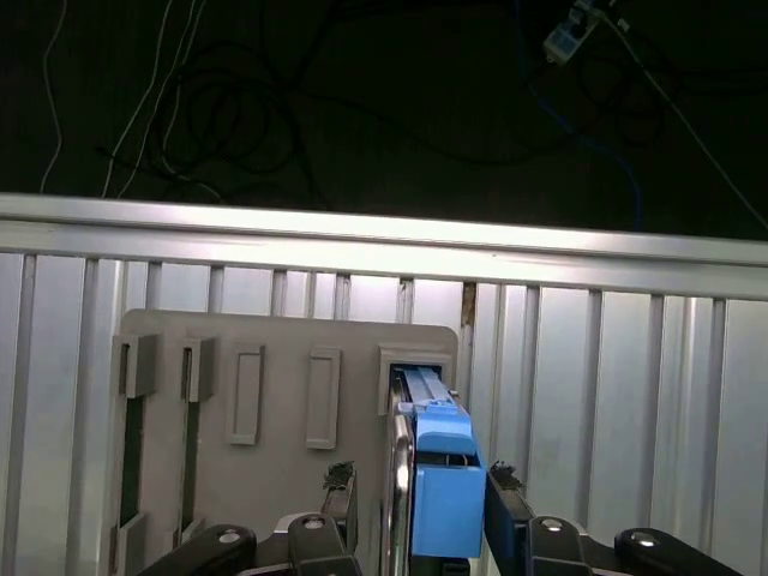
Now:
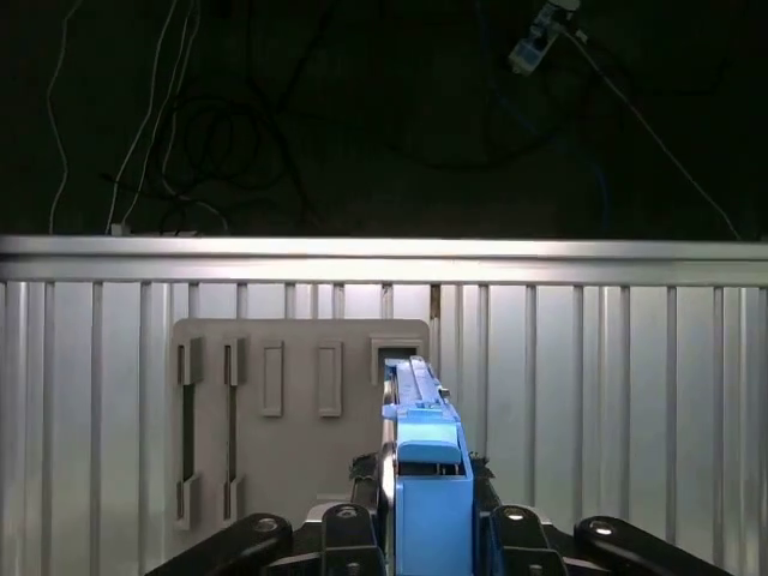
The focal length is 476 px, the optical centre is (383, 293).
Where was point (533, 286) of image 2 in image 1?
[598, 291]
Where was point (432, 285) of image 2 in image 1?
[466, 282]
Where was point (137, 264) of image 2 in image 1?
[83, 234]
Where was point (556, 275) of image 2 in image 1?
[626, 278]
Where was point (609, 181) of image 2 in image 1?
[644, 185]
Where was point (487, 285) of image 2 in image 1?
[538, 286]
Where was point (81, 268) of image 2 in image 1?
[10, 235]
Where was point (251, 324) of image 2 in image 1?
[223, 321]
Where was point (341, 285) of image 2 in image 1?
[346, 276]
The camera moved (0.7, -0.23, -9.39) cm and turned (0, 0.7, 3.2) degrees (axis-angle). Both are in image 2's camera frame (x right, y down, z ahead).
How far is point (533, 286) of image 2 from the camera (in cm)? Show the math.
Same point in image 1: (598, 291)
Lens distortion: small
Without the rotation = (598, 291) rotated by (0, -0.7, -3.2) degrees = (591, 279)
Parallax in x = 591 - 533 = 58 px
Pixels from centre = 591 - 383 = 208 px
Depth = (focal length * move right - pixels from centre * move ahead) / parallax = (476 * 0.7 - 208 * (-9.39)) / 58 = (333.2 - (-1953.12)) / 58 = 2286.32 / 58 = 39.4 cm
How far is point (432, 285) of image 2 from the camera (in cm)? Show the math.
Same point in image 1: (466, 282)
Lens distortion: small
Without the rotation = (466, 282) rotated by (0, -0.7, -3.2) degrees = (459, 278)
Parallax in x = 459 - 432 = 27 px
Pixels from centre = 459 - 383 = 76 px
Depth = (focal length * move right - pixels from centre * move ahead) / parallax = (476 * 0.7 - 76 * (-9.39)) / 27 = (333.2 - (-713.64)) / 27 = 1046.84 / 27 = 38.8 cm
